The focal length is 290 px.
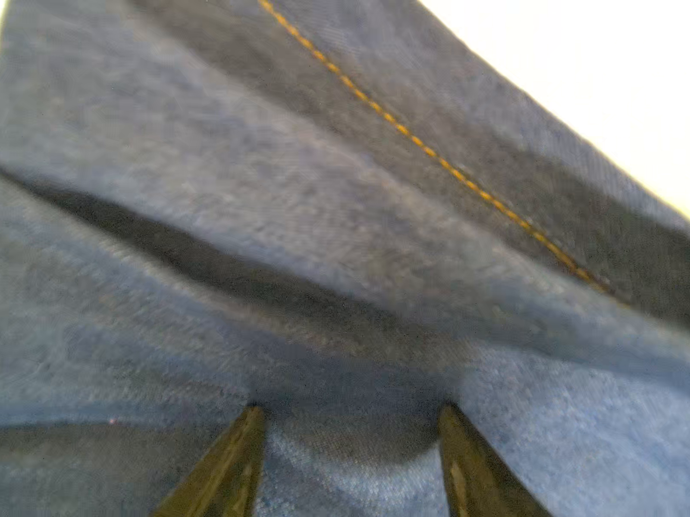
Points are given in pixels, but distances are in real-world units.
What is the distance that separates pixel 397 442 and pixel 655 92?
156 mm

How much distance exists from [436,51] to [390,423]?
0.398ft

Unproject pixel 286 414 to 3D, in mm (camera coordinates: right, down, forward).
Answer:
(-19, 48, 96)

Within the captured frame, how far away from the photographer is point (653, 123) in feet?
0.350

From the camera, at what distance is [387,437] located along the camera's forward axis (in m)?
0.097

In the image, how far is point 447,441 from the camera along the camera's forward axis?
0.278 feet

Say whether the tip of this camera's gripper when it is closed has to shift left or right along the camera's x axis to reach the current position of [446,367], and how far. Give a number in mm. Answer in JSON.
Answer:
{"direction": "right", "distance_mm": 32}

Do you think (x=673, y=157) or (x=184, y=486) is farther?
(x=673, y=157)

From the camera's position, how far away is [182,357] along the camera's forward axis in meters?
0.095

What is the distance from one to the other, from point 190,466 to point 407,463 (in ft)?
0.233

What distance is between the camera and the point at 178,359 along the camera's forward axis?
95 mm

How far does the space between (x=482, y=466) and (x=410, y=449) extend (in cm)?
3.5

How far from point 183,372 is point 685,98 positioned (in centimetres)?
20.6

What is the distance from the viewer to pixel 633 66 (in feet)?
0.349

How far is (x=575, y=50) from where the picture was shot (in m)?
0.106

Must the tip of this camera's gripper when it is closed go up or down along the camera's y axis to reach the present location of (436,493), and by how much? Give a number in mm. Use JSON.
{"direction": "down", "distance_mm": 23}

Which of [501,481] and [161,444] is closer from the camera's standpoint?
[501,481]

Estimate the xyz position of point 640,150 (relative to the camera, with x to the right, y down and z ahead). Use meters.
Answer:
(0.113, -0.039, 0.107)

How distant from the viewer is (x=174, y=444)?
96 mm

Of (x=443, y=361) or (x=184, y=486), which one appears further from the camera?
(x=443, y=361)

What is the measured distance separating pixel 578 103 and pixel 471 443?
118 mm

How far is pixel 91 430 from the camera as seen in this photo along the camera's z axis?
9.5cm

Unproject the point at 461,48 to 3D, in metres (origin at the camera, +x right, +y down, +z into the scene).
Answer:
(0.041, -0.070, 0.101)

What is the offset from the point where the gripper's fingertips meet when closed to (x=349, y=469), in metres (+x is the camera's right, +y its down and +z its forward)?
(0.000, 0.014, 0.000)

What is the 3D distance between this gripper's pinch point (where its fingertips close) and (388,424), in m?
0.013
